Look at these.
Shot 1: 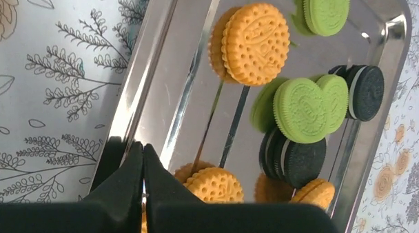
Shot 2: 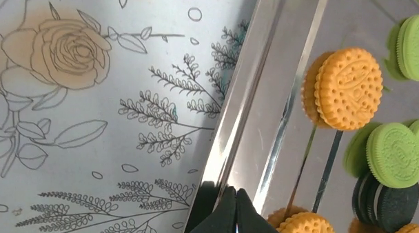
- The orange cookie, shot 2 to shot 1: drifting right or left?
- left
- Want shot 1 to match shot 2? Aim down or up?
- up
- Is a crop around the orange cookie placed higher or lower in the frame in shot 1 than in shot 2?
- higher
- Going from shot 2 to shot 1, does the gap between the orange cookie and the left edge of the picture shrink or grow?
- shrink
